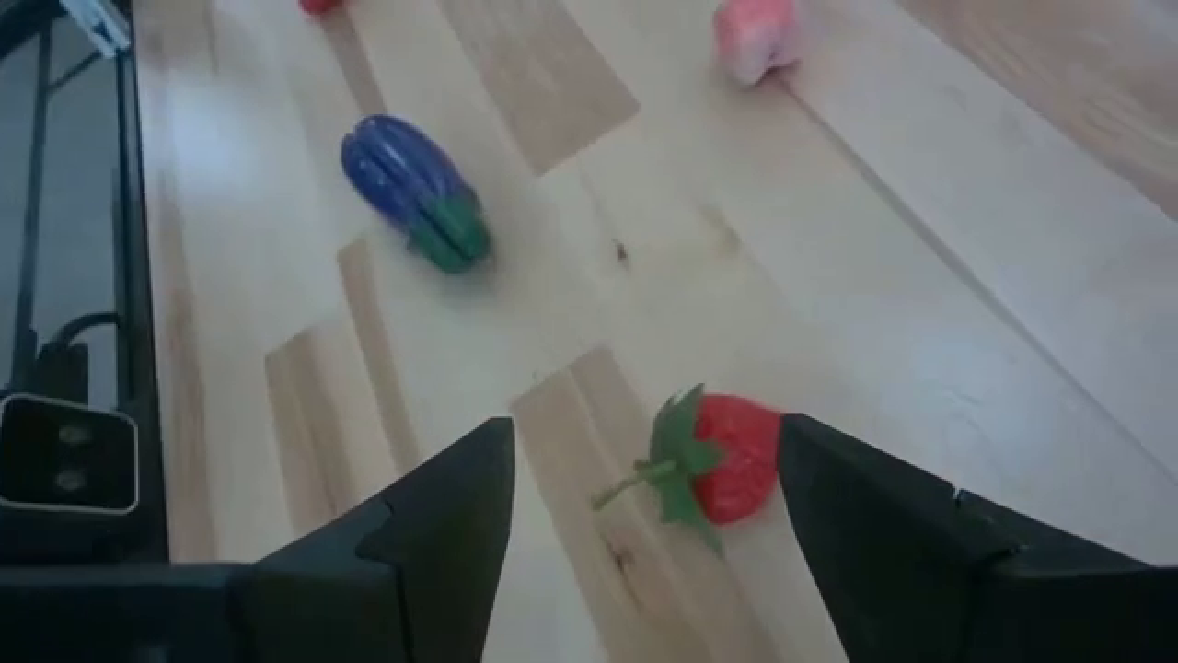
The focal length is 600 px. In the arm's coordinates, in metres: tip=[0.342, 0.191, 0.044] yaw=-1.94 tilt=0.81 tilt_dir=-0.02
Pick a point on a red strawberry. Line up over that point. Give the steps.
Red strawberry: pixel (716, 463)
Where the gripper would land: (691, 472)
Gap right in the image ≈ 0.006 m
Gap up in the image ≈ 0.001 m
Image right, in the arm's axes = (cos(yaw), sin(yaw)) = (cos(-1.94), sin(-1.94)) = (-0.361, -0.933)
Image up, in the arm's axes = (-sin(yaw), cos(yaw)) = (0.933, -0.361)
Move = gap right * image right + gap up * image up = 0.006 * (-0.361, -0.933) + 0.001 * (0.933, -0.361) = (-0.001, -0.006) m
Goal = tip + move = (0.342, 0.191) + (-0.001, -0.006) = (0.341, 0.185) m
Distance to move = sqrt((-0.001)^2 + (-0.006)^2) = 0.006 m
Lined up to begin with (within 0.02 m)? 0.006 < 0.02, so yes
